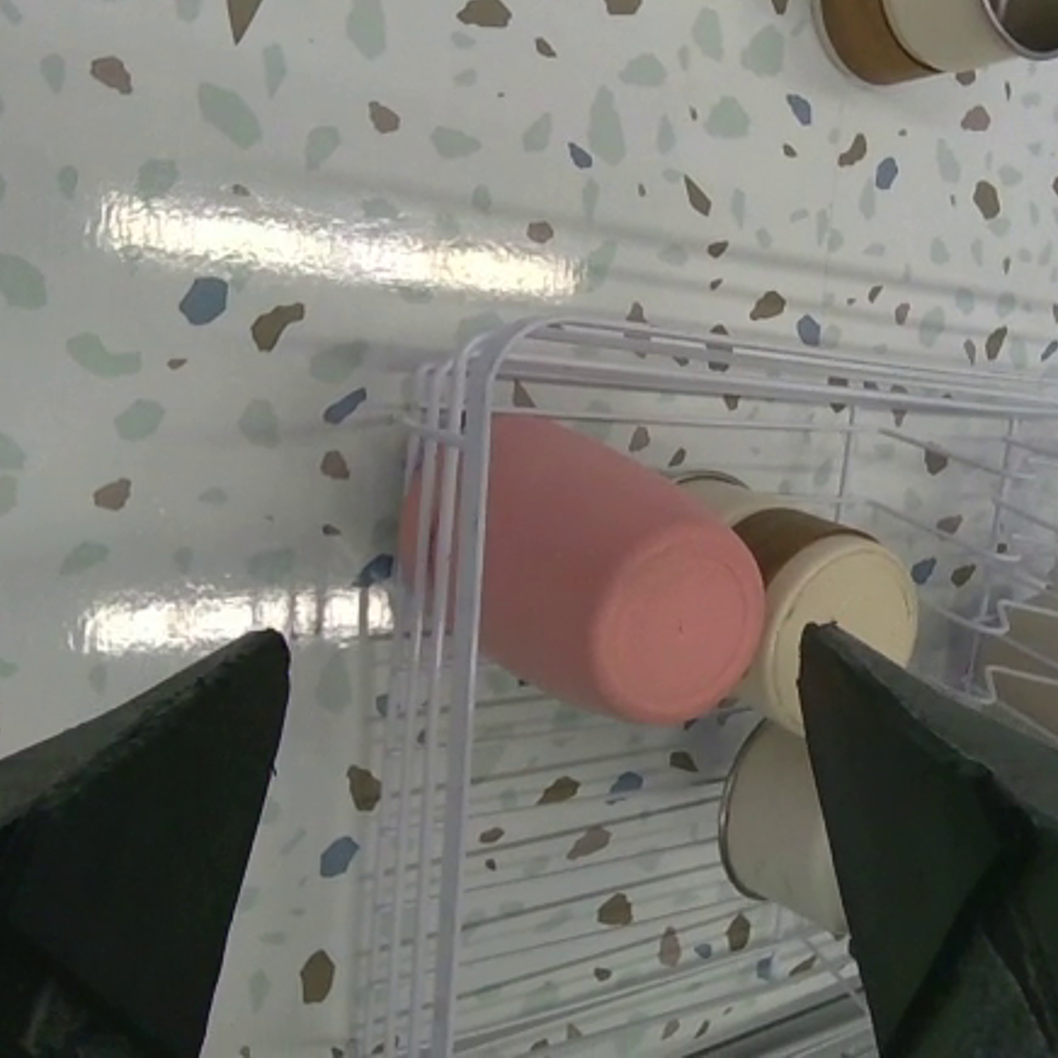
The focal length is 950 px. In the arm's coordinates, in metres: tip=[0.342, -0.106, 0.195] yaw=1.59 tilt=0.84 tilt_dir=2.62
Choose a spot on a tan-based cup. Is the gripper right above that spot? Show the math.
Tan-based cup: at (979, 3)
Spot straight below the gripper: (282, 483)
Offset right in the image ≈ 0.219 m
Offset up in the image ≈ 0.161 m
Image right, in the arm's axes = (cos(yaw), sin(yaw)) = (cos(1.59), sin(1.59)) = (-0.019, 1.000)
Image up, in the arm's axes = (-sin(yaw), cos(yaw)) = (-1.000, -0.019)
Move = offset right × image right + offset up × image up = 0.219 × (-0.019, 1.000) + 0.161 × (-1.000, -0.019) = (-0.165, 0.216) m
New position = tip + move = (0.342, -0.106) + (-0.165, 0.216) = (0.177, 0.110) m
Distance to move = √((-0.165)² + 0.216²) = 0.272 m
Lined up (within 0.02 m)? 0.272 ≥ 0.02, so no
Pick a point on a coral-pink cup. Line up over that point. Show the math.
Coral-pink cup: at (622, 598)
Spot straight below the gripper: (282, 483)
Offset right in the image ≈ 0.048 m
Offset up in the image ≈ -0.013 m
Image right, in the arm's axes = (cos(yaw), sin(yaw)) = (cos(1.59), sin(1.59)) = (-0.019, 1.000)
Image up, in the arm's axes = (-sin(yaw), cos(yaw)) = (-1.000, -0.019)
Move = offset right × image right + offset up × image up = 0.048 × (-0.019, 1.000) + (-0.013) × (-1.000, -0.019) = (0.012, 0.048) m
New position = tip + move = (0.342, -0.106) + (0.012, 0.048) = (0.354, -0.058) m
Distance to move = √(0.012² + 0.048²) = 0.049 m
Lined up already (within 0.02 m)? 0.049 ≥ 0.02, so no
